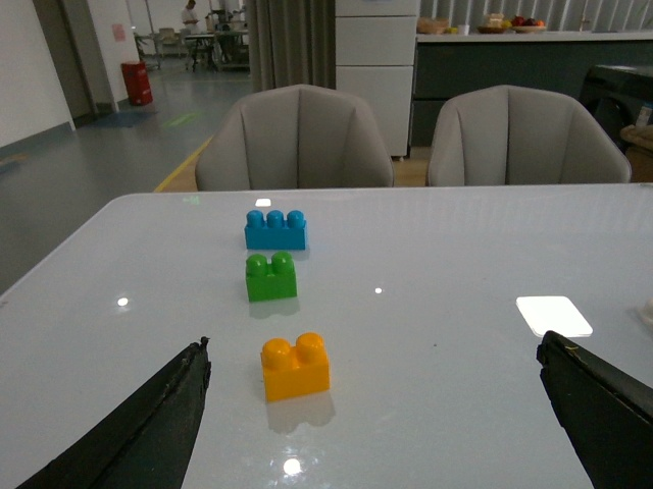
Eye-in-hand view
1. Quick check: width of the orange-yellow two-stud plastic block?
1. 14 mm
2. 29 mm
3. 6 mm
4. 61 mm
4
